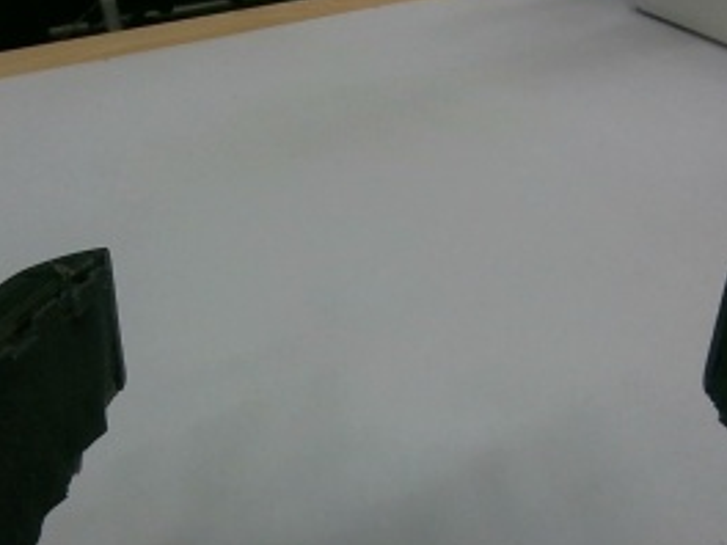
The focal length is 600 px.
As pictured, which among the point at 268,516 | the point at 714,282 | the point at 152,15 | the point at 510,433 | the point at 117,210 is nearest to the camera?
the point at 268,516

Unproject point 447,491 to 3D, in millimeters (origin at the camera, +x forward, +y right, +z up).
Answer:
(169, 23, -61)

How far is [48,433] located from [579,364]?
0.565 ft

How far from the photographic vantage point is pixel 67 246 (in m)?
0.240

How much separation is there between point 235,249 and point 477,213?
0.346ft

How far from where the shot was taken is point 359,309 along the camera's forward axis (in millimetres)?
219

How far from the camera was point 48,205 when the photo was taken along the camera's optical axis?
0.260 m

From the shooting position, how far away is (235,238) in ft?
0.810

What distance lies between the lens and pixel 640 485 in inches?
6.76

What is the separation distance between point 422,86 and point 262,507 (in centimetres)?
26.5

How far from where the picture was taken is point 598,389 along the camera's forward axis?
196mm

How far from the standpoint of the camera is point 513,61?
1.253 feet

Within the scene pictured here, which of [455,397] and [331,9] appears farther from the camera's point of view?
[331,9]

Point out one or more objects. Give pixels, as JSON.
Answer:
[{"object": "wooden strip", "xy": [188, 34]}]

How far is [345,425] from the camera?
184 millimetres

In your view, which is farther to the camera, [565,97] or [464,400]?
[565,97]

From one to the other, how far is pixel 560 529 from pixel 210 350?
0.394ft

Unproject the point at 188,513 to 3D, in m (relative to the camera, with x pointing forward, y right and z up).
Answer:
(0.163, -0.047, -0.065)
